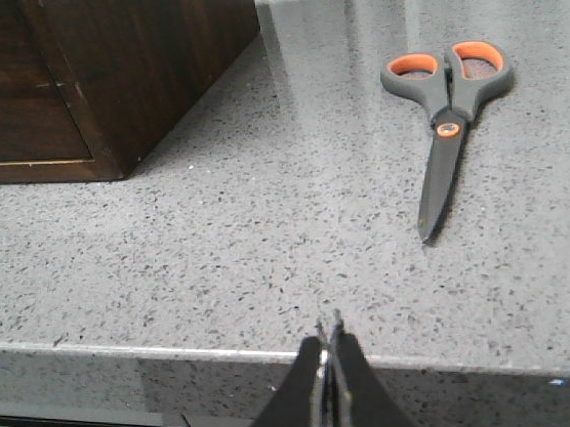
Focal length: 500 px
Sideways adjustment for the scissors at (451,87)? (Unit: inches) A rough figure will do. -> It's 3in right.
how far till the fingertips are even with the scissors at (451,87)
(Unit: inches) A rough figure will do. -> About 9in.
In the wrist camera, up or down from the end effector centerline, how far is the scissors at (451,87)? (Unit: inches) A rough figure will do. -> I'd say 2in up.
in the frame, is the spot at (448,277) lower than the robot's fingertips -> No.
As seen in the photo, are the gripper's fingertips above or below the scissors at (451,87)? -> In the photo, the gripper's fingertips are below the scissors at (451,87).
